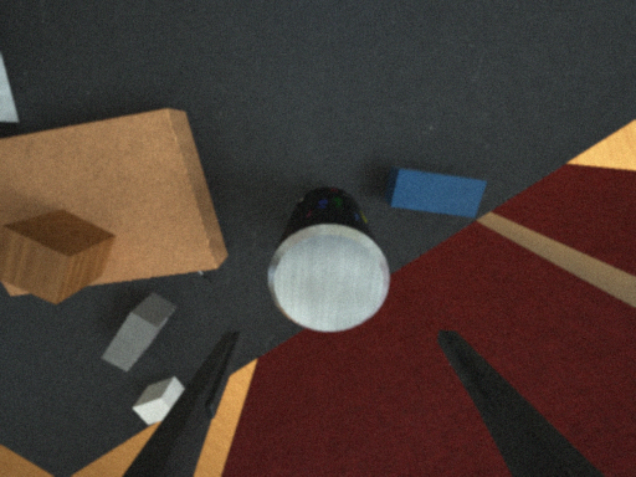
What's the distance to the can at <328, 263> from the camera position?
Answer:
13.9 cm
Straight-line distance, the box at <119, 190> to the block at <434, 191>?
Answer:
25.7 cm
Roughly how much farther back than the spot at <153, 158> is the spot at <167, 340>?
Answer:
10.1 cm
